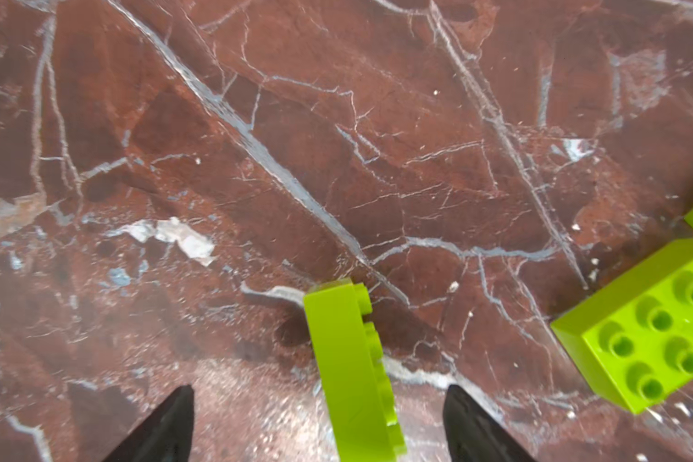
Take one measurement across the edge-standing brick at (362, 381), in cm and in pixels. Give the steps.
Actual size ≈ 2.4 cm
Opposite edges: (324, 391), (388, 376)
Size in the image = sqrt((388 - 324)^2 + (391 - 376)^2) = 66 px
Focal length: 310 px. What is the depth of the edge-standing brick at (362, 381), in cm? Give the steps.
Depth = focal length * actual size / size in the image = 310 * 2.4 / 66 = 11.3 cm
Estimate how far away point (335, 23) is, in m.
0.151
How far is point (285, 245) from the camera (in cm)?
14.6
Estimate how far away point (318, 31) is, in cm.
15.2
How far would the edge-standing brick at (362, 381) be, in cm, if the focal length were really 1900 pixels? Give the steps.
Depth = focal length * actual size / size in the image = 1900 * 2.4 / 66 = 69.1 cm
